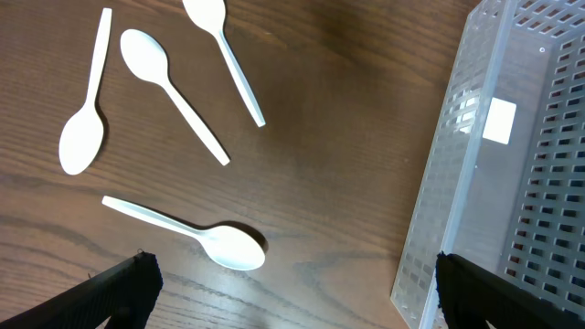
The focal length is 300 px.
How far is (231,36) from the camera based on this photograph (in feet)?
0.98

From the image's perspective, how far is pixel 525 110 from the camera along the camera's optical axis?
31.6 cm

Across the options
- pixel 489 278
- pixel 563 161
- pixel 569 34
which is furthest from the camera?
pixel 569 34

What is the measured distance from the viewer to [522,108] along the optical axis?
316 millimetres

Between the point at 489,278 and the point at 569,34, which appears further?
the point at 569,34

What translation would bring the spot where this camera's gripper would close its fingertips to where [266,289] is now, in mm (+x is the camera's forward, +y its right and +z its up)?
(196, -27, -89)

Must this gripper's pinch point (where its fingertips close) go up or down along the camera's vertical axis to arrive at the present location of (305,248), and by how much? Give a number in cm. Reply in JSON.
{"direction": "down", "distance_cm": 4.9}

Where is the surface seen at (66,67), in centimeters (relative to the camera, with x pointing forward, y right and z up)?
(28.6, -22.3, 9.5)

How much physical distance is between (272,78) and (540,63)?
29.0cm

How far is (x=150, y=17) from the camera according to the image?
294 millimetres

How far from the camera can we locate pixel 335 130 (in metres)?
0.30

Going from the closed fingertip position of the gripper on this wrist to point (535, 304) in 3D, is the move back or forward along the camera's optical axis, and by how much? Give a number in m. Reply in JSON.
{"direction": "back", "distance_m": 0.034}

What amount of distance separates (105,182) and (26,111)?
102 mm

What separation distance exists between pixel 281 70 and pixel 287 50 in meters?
0.02

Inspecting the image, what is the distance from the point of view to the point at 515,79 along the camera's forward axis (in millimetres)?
316

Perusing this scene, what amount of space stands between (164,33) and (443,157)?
29.9 centimetres

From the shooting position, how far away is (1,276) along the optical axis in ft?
0.90

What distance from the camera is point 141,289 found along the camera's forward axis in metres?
0.09

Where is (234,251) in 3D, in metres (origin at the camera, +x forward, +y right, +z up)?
(0.287, -0.058, -0.084)

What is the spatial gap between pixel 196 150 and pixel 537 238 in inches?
13.54

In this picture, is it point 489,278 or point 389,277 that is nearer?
point 489,278

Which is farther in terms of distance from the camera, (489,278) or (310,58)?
(310,58)

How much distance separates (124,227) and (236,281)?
0.393 feet

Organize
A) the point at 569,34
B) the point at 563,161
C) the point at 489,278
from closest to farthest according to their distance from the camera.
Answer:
the point at 489,278, the point at 563,161, the point at 569,34

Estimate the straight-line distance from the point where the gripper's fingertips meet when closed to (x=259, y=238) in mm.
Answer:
204

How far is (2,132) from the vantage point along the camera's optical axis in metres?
0.28

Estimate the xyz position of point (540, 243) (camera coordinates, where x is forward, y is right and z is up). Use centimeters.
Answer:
(27.8, 23.3, -7.5)
